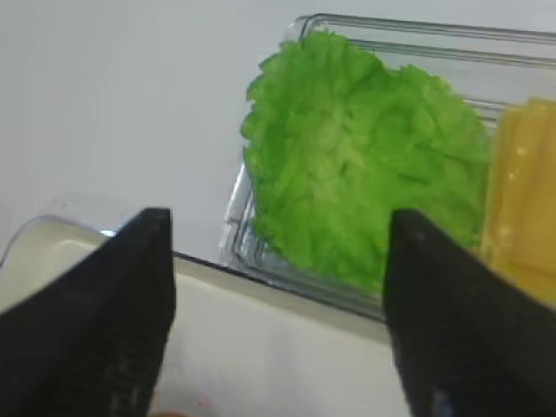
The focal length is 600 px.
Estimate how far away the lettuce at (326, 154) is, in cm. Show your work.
True size ~ 12.1 cm
Edges: (241, 128), (483, 202)
Apparent size = sqrt((483 - 241)**2 + (202 - 128)**2) = 253 px
Depth = focal length * true size / apparent size = 600 * 12.1 / 253 = 28.7 cm
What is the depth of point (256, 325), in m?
0.336
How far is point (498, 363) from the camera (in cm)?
6.5
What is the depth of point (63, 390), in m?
0.065
